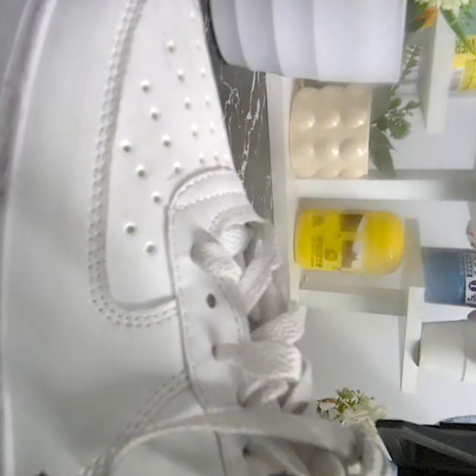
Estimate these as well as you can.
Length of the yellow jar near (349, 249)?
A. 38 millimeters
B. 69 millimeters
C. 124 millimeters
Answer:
C. 124 millimeters
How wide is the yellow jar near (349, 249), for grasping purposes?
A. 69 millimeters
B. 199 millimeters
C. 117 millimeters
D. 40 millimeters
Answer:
A. 69 millimeters
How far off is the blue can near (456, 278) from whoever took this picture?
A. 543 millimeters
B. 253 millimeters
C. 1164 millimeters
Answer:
A. 543 millimeters
